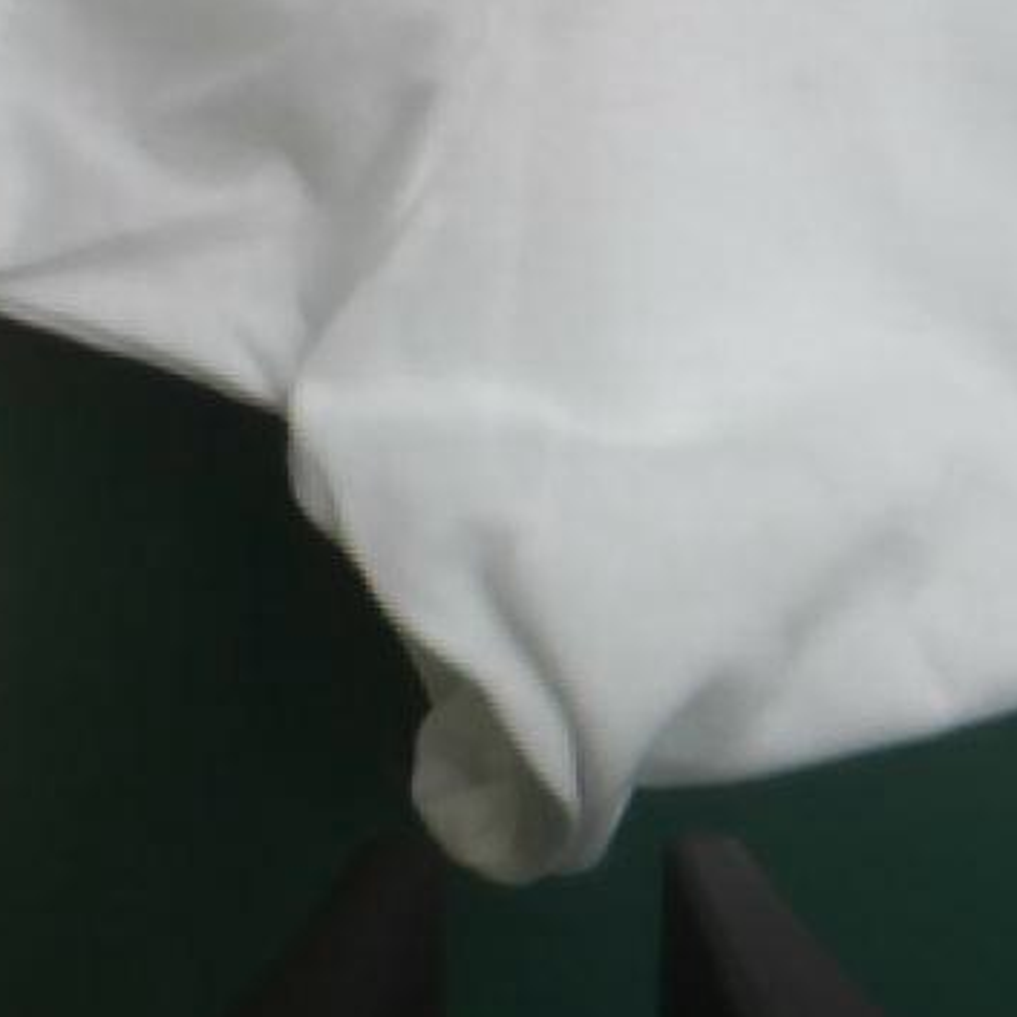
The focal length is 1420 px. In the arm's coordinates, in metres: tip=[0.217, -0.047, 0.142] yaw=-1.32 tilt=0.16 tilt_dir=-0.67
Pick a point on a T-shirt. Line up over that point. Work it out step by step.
T-shirt: at (502, 785)
Spot straight below the gripper: (512, 740)
Offset right in the picture ≈ -0.001 m
Offset up in the picture ≈ -0.008 m
Picture right, in the arm's axes = (cos(yaw), sin(yaw)) = (cos(-1.32), sin(-1.32)) = (0.248, -0.969)
Picture up, in the arm's axes = (-sin(yaw), cos(yaw)) = (0.969, 0.248)
Move = offset right * picture right + offset up * picture up = -0.001 * (0.248, -0.969) + (-0.008) * (0.969, 0.248) = (-0.008, -0.001) m
Target = tip + move = (0.217, -0.047) + (-0.008, -0.001) = (0.209, -0.048) m
Length of the move = sqrt((-0.008)^2 + (-0.001)^2) = 0.008 m
Lined up before the move (within 0.02 m)? 0.008 < 0.02, so yes
